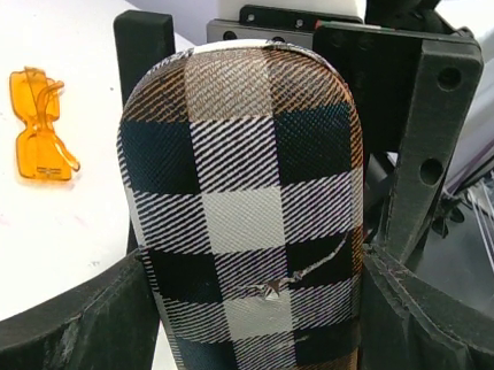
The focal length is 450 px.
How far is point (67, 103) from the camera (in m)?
0.488
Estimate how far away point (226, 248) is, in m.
0.112
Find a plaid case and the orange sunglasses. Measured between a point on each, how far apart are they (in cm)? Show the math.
Plaid case: at (246, 228), depth ≈ 11.0 cm
Orange sunglasses: at (40, 126), depth ≈ 43.9 cm
Difference across the image ≈ 24.2 cm
Depth difference = 43.9 - 11.0 = 32.9 cm
Straight-line distance = √(difference across the image² + depth difference²) = √(24.2² + 32.9²) = 40.8 cm
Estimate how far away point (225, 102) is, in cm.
9.8
